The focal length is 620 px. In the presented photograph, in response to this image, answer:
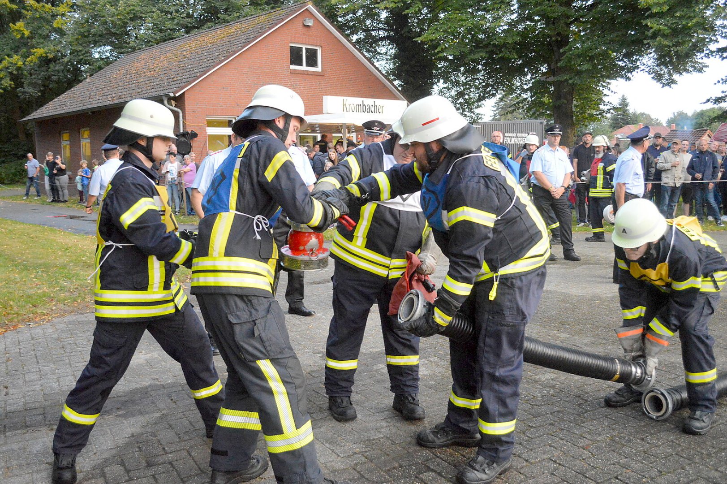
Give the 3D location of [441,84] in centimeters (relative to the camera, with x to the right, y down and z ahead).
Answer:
(415, -836, 3303)

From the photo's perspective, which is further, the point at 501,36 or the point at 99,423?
the point at 501,36

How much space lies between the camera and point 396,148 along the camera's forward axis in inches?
167

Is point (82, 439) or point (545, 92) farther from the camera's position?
point (545, 92)

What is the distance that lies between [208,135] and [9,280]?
14993 mm

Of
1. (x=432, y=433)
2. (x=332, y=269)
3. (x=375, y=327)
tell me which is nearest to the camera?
(x=432, y=433)

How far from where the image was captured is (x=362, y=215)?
4211 millimetres

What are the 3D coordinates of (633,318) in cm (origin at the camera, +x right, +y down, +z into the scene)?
(189, 53, 434)

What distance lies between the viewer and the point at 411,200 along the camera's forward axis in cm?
425

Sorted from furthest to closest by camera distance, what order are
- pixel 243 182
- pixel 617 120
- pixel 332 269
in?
1. pixel 617 120
2. pixel 332 269
3. pixel 243 182

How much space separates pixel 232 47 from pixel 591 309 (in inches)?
789

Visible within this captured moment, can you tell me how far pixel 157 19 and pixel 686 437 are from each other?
3415 centimetres

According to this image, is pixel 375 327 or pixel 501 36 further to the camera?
pixel 501 36

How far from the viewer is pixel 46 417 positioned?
4289mm

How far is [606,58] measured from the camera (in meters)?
22.1

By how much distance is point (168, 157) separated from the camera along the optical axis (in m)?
17.1

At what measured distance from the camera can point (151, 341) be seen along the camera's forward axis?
606 cm

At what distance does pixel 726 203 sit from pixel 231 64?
55.6 feet

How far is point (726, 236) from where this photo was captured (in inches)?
494

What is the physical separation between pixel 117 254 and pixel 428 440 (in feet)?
7.03

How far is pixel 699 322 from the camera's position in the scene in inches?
161

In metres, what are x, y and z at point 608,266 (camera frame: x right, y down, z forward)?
(3.80, 0.38, 9.65)

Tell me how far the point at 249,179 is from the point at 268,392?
1.04 m
